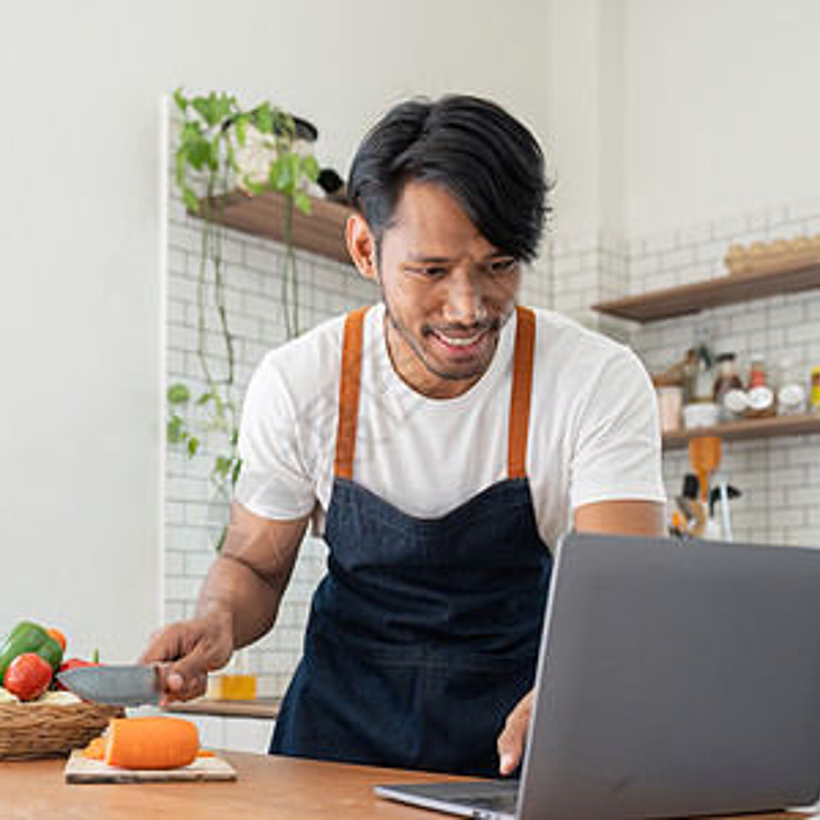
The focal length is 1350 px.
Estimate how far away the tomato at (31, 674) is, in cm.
174.7
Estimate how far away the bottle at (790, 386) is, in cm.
441.8
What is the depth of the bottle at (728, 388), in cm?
459.8
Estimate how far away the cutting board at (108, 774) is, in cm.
142.7
